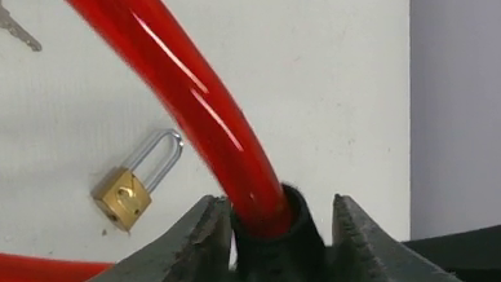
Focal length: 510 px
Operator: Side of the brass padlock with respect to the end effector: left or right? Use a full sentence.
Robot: Compared with the jaws, the brass padlock is off to the left.
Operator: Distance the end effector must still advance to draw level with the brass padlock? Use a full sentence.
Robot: Along the tool axis, the brass padlock sits beyond the tool tip by 3.4 inches.
